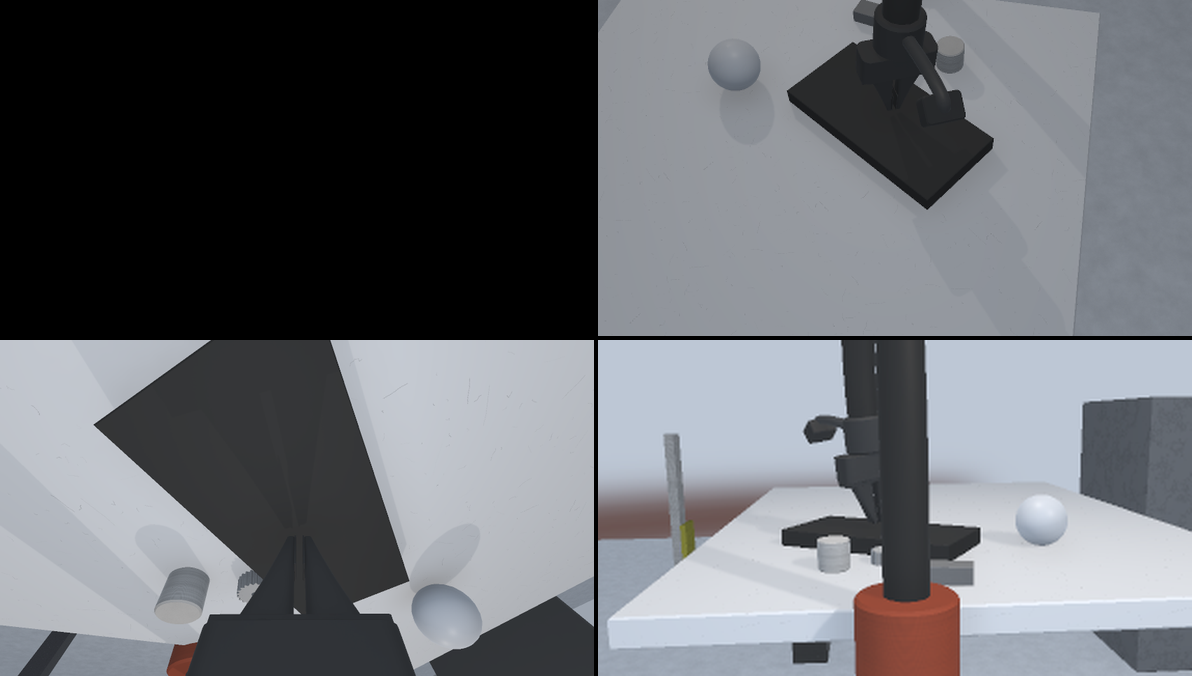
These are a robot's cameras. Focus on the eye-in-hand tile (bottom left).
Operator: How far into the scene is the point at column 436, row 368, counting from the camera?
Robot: I'd say 12.8 centimeters.
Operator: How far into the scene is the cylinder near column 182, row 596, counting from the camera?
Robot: I'd say 17.4 centimeters.
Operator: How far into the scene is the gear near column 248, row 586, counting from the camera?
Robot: I'd say 19.9 centimeters.
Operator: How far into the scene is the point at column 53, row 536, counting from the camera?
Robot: I'd say 16.1 centimeters.
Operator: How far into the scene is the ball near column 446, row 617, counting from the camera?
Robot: I'd say 22.0 centimeters.
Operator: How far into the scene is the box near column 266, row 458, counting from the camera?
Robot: I'd say 12.3 centimeters.
